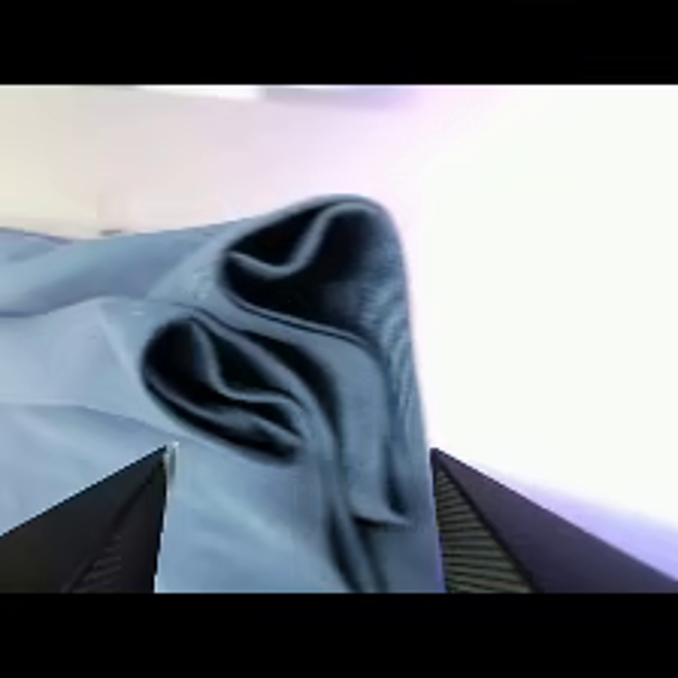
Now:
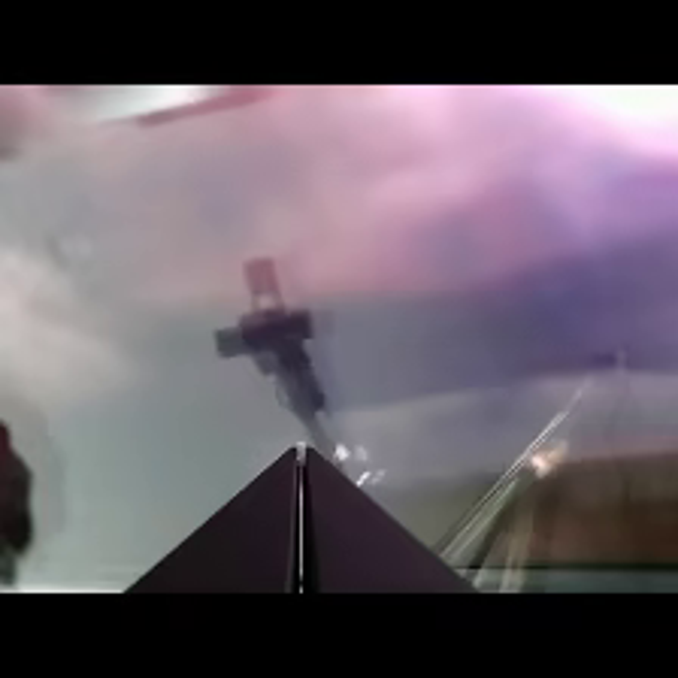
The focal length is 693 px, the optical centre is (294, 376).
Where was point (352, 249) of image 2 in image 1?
out of view
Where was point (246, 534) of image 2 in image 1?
on the gripper
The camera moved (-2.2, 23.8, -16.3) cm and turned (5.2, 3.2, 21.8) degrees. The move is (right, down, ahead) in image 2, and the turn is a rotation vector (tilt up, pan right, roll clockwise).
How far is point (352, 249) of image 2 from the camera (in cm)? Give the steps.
In image 1: out of view, so can't triangulate
Depth by eye ≈ 42.1 cm
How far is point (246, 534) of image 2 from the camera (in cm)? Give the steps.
In image 1: it moves with the camera, so can't triangulate
Depth by eye ≈ 14.0 cm
